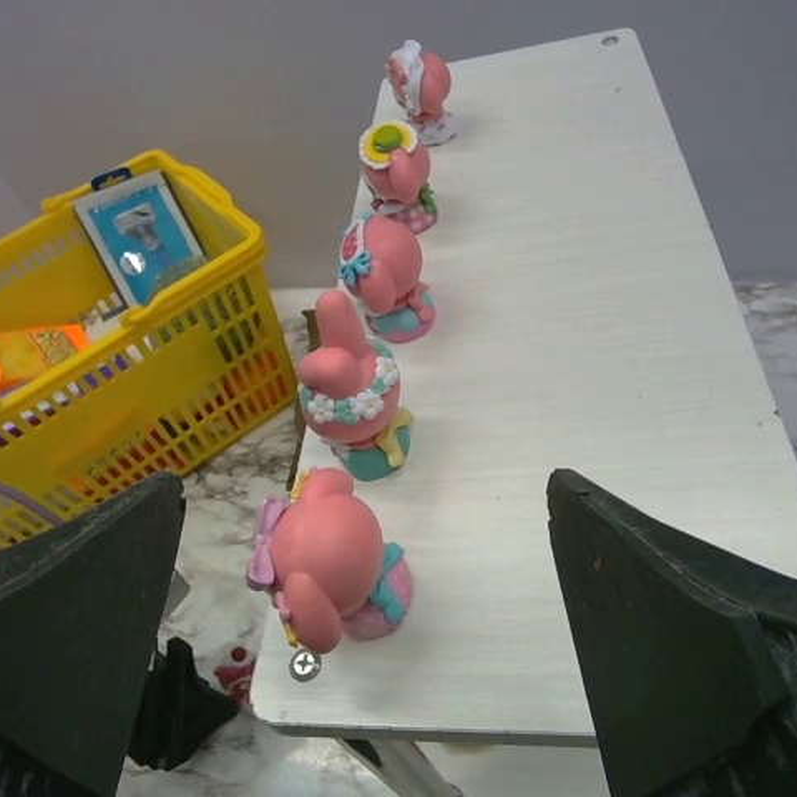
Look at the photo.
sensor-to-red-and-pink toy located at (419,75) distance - 40.7 cm
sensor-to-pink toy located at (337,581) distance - 19.8 cm
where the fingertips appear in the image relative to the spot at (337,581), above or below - above
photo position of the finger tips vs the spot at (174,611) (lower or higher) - higher
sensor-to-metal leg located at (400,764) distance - 33.9 cm
